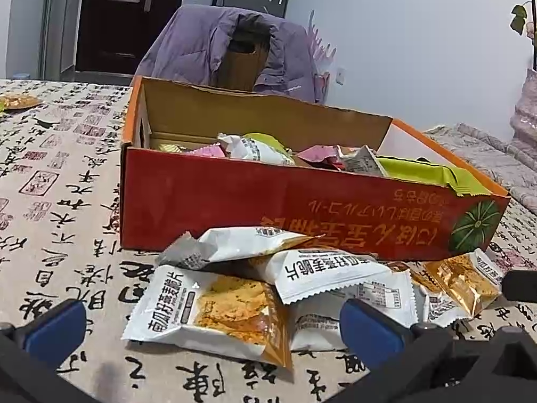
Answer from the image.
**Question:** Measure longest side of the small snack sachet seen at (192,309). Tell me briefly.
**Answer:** About 7.8 centimetres.

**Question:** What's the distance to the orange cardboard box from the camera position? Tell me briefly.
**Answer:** It's 23.6 centimetres away.

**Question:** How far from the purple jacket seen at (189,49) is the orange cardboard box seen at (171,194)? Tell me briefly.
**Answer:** I'd say 105.1 centimetres.

